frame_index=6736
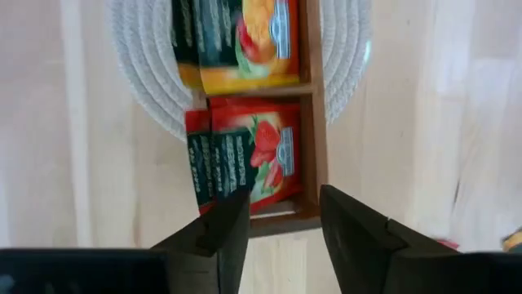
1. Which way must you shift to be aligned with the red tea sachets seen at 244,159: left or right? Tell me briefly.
Should be left.
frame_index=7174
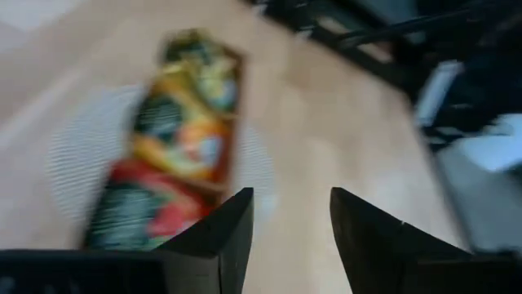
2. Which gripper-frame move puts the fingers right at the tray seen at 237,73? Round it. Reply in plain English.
4 cm to the left, 3 cm up and 20 cm forward, gripper frame.
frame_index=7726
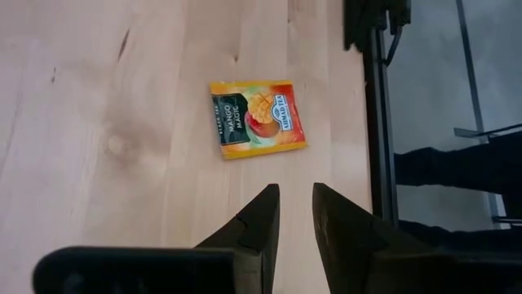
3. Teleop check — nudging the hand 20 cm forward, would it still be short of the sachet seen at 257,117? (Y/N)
N
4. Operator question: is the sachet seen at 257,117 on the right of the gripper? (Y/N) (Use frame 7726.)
N
